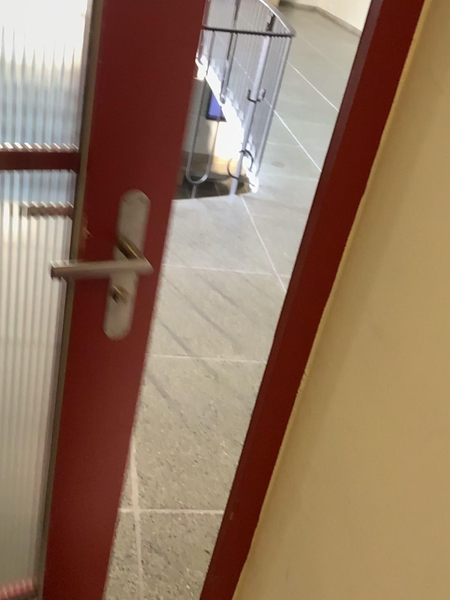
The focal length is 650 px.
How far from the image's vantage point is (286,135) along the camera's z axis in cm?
482

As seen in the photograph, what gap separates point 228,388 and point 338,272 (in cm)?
181

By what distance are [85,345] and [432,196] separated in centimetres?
67

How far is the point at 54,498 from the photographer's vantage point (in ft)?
3.53

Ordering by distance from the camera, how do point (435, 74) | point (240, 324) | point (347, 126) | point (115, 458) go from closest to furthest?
point (435, 74) < point (347, 126) < point (115, 458) < point (240, 324)

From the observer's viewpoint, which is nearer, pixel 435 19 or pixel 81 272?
pixel 435 19

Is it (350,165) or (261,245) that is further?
(261,245)

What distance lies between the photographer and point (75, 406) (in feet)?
3.31

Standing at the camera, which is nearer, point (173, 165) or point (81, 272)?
point (173, 165)

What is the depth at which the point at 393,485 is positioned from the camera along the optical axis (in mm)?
390

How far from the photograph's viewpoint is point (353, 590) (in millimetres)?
433

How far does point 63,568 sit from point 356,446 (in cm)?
91

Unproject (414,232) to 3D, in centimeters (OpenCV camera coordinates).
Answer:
(11, -4, 38)

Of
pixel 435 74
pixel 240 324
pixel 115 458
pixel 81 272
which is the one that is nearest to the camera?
pixel 435 74

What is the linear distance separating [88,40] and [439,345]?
568 millimetres

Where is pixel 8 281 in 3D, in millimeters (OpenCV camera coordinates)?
(-478, -40, 1429)

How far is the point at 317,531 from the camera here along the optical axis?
501 mm

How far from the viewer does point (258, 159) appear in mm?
3823

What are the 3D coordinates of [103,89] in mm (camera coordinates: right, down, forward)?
(-135, -234, 712)

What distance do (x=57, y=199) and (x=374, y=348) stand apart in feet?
2.88

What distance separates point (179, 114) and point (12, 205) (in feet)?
2.03

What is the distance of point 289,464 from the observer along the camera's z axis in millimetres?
561

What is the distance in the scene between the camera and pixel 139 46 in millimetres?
719
